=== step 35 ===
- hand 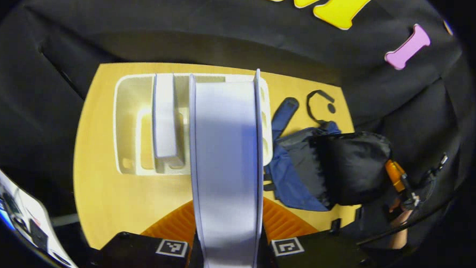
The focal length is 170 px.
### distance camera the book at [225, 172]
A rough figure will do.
10 centimeters from the camera.

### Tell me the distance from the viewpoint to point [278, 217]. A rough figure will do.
10 centimeters.

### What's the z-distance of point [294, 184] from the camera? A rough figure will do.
52 centimeters, roughly.

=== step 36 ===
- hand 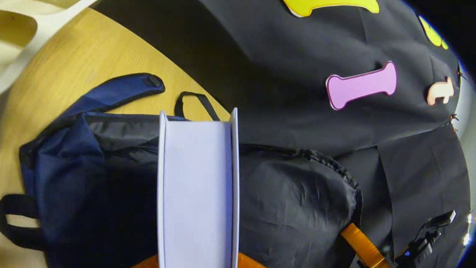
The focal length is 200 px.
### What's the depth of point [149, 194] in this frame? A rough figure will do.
21 centimeters, roughly.

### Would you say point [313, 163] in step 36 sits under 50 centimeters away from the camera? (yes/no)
Yes

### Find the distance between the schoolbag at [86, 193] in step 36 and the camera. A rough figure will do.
Roughly 15 centimeters.

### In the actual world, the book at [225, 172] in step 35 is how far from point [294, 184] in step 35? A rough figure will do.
I'd say 49 centimeters.

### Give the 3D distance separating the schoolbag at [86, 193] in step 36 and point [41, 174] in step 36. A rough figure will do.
About 6 centimeters.

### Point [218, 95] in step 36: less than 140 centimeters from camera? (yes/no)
Yes

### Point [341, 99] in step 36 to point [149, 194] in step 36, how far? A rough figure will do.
It's about 61 centimeters.

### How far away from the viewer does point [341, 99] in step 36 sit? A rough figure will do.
That's 57 centimeters.

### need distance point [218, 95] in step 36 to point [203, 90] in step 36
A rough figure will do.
I'd say 6 centimeters.

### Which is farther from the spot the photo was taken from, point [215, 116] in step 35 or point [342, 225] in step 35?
point [342, 225] in step 35

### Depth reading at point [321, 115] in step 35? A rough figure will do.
Somewhere near 66 centimeters.

